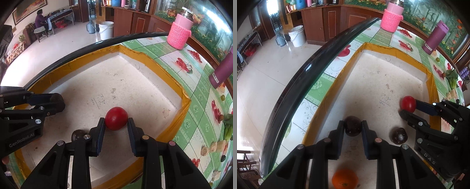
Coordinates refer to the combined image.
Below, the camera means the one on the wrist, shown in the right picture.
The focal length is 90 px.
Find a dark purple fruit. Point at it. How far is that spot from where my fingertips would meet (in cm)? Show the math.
Where the fingertips would meet: pixel (352, 123), depth ≈ 13.1 cm
Dark purple fruit: pixel (352, 127), depth ≈ 11.0 cm
Ahead = object depth - fingertip depth = 11.0 - 13.1 = -2.1 cm
Right of the fingertips ≈ 0.1 cm
Down from the fingertips ≈ 0.0 cm
Straight-line distance = √(ahead² + right² + down²) = √((-2.1)² + 0.1² + 0.0²) = 2.1 cm
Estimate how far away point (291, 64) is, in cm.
107.2
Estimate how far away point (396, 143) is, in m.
0.11
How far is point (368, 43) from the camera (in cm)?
16.5
